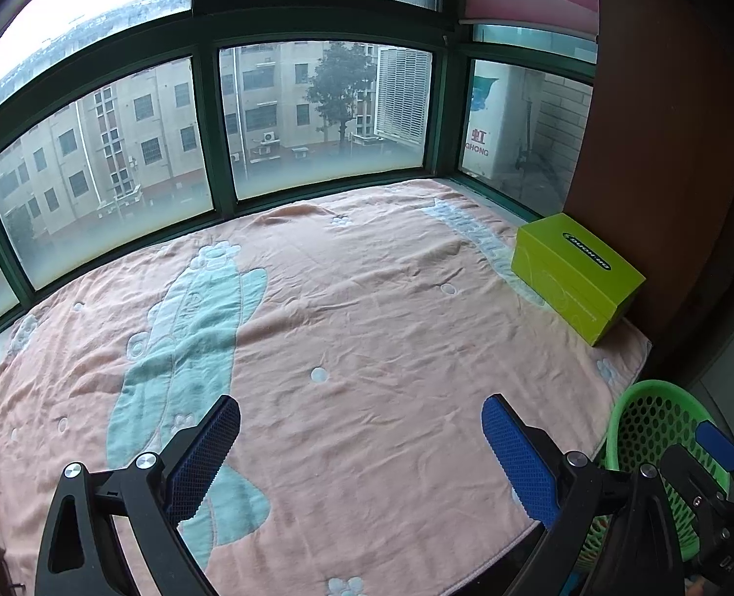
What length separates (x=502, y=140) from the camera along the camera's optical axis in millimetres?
880

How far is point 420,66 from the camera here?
63.6cm

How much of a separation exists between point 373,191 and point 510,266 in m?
0.389

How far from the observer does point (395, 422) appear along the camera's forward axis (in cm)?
28.3

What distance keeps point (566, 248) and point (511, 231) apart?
224 millimetres

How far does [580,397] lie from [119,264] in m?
0.844

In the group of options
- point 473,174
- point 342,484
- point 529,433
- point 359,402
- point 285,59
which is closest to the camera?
point 529,433

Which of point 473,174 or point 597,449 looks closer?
point 597,449

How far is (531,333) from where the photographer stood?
37.5 centimetres

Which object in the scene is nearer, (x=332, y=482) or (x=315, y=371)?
(x=332, y=482)

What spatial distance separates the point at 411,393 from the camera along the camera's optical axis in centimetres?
30.9

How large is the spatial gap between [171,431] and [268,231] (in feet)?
1.373

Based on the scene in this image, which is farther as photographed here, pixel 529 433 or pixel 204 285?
pixel 204 285

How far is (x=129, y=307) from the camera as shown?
0.393 m

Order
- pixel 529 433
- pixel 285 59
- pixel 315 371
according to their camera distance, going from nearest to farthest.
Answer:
pixel 529 433, pixel 315 371, pixel 285 59

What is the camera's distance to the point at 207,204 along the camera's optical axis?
601 mm

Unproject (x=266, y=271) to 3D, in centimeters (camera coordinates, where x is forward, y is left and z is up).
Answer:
(46.9, 16.2, 4.4)

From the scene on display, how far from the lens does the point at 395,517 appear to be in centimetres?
20.9

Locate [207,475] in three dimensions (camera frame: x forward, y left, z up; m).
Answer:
(0.074, 0.051, -0.056)

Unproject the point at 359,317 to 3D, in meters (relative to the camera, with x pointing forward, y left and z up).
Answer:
(0.395, 0.010, -0.025)

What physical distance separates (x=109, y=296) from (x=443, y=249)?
2.075ft

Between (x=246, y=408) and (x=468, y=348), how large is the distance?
0.270 metres

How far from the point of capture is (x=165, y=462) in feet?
0.201
